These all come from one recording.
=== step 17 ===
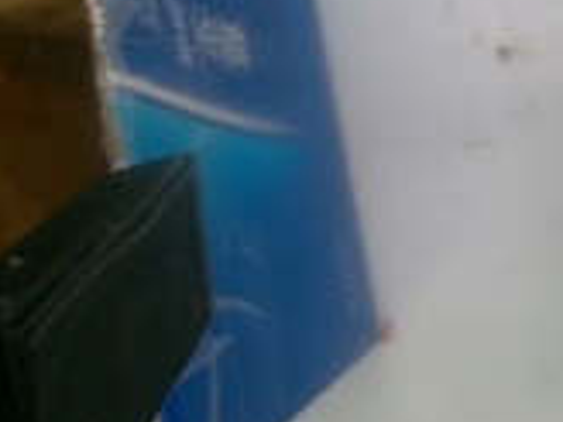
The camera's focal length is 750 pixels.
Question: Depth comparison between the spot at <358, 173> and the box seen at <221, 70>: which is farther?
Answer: spot at <358, 173>

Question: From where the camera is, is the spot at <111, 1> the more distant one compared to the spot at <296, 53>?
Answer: no

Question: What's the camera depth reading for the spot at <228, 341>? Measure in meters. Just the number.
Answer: 0.220

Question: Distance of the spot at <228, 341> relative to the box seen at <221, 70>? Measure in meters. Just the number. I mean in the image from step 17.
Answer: 0.083

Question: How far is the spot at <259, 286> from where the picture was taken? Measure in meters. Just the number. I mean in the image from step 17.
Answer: 0.241

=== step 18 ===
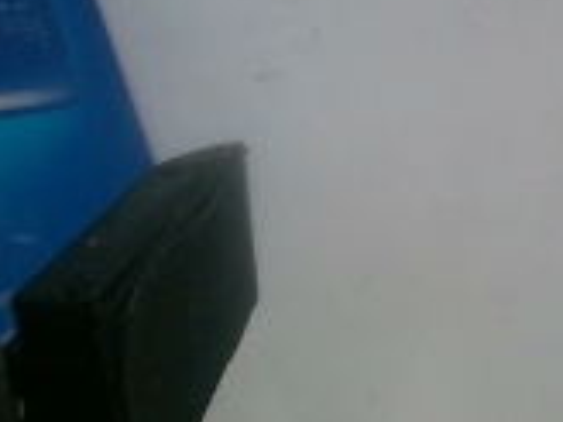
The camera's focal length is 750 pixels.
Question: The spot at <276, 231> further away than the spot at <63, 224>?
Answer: yes

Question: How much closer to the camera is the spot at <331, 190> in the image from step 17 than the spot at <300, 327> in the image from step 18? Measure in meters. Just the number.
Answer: 0.050

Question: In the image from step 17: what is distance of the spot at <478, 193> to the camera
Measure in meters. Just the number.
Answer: 0.320

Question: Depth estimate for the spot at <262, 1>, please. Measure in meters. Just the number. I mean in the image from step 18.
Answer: 0.325

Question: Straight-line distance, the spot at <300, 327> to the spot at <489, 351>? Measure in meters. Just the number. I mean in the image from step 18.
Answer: 0.091

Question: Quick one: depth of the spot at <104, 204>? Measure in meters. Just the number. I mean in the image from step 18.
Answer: 0.301

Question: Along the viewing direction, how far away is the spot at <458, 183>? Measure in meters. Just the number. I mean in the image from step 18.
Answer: 0.332

